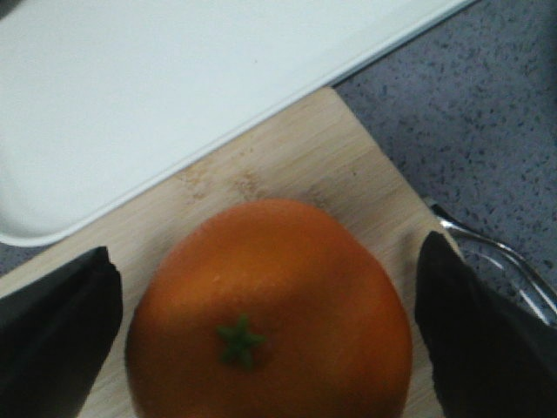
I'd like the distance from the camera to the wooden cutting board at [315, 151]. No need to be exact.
Around 16cm
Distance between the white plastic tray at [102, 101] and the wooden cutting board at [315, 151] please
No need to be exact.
Around 10cm
